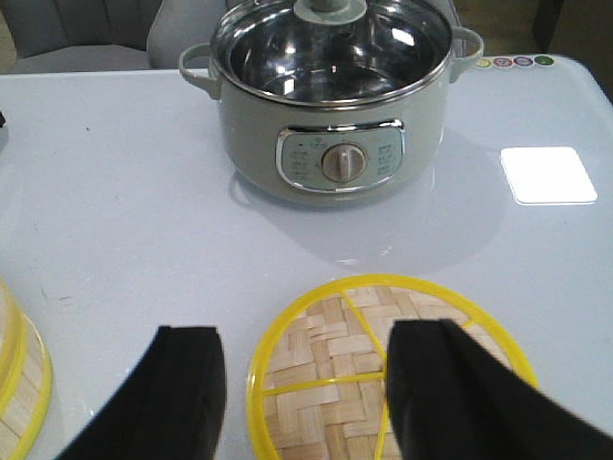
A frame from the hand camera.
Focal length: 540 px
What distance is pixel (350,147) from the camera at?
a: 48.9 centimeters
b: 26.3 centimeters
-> a
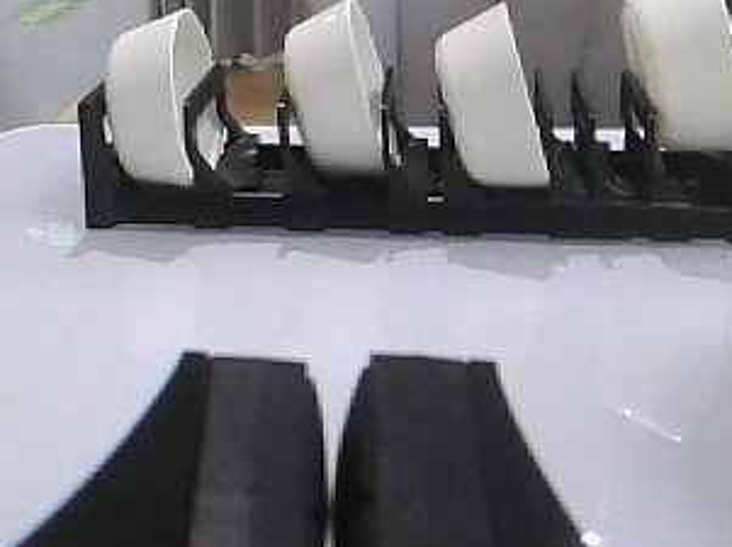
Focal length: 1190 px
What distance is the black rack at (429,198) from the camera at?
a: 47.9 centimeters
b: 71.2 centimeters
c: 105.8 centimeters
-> b
